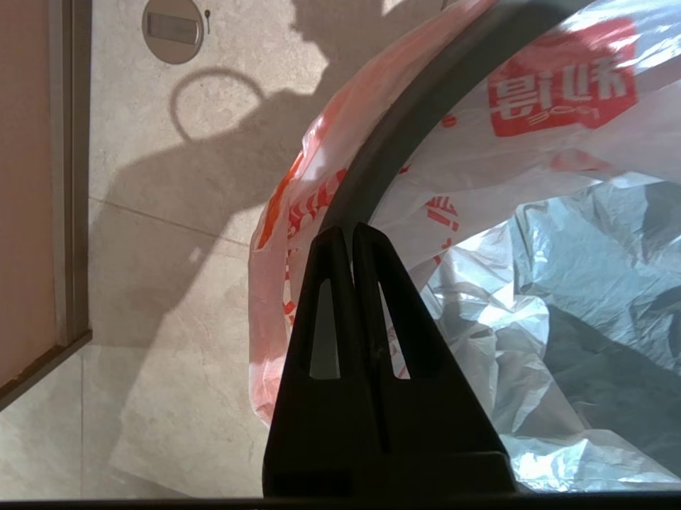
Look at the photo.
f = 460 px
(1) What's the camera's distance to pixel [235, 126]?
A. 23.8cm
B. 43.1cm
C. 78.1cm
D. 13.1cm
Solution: B
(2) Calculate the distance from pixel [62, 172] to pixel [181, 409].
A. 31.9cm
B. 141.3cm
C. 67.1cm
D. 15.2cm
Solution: A
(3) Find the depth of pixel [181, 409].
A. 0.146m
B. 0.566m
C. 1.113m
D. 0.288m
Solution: B
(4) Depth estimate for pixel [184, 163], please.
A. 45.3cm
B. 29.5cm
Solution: A
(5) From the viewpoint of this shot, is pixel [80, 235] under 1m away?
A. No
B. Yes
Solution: B
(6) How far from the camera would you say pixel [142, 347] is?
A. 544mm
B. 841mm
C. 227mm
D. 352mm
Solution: A
